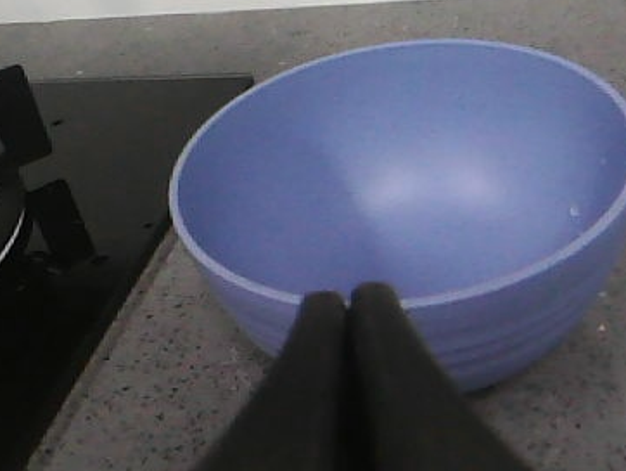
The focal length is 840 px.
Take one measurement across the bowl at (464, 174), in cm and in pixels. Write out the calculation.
True size: about 14.3 cm
Opposite edges: (181, 158), (624, 243)
Size in the image = sqrt((624 - 181)^2 + (243 - 158)^2) = 451 px
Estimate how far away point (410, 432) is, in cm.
7.8
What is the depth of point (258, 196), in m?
0.313
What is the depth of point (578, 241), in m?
0.213
